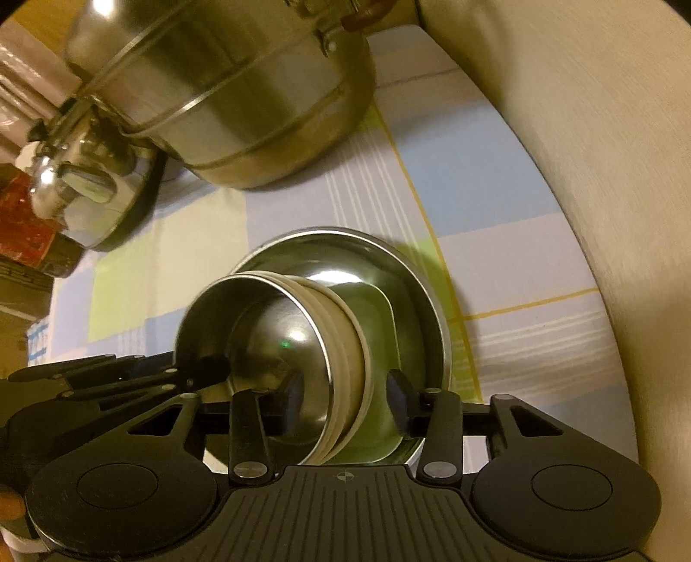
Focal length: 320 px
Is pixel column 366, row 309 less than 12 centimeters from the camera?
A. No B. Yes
A
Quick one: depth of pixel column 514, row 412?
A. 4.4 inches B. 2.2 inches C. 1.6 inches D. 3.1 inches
D
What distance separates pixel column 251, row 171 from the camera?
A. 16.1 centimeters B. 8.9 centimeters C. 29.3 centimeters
C
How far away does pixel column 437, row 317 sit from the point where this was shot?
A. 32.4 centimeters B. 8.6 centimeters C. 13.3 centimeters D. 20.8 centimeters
D
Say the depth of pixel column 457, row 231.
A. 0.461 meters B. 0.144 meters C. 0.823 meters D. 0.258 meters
D
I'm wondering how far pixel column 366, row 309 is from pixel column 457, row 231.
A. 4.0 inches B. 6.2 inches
A
